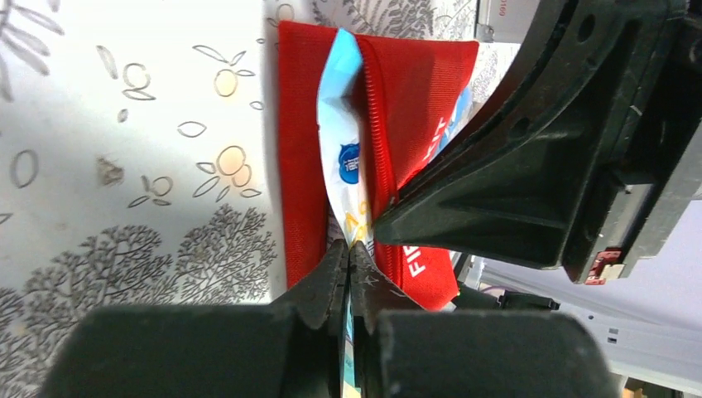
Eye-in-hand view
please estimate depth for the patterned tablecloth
0.09 m from the camera.
